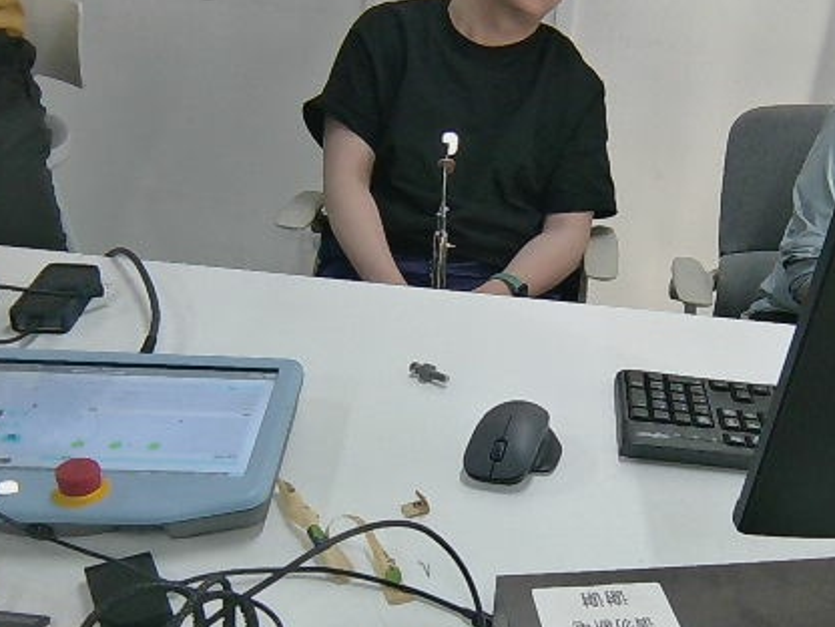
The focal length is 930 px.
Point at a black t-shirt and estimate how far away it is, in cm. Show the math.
Pixel: (458, 119)
Endpoints: (406, 1), (521, 245)
Size in pixels = √((521 − 406)² + (245 − 1)²) = 270 px
Physical size ≈ 39.5 cm
Depth = focal length × physical size / size in pixels = 930 × 39.5 / 270 = 136.1 cm
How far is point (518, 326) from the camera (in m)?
0.999
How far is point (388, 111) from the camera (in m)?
1.388
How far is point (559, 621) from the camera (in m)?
0.524
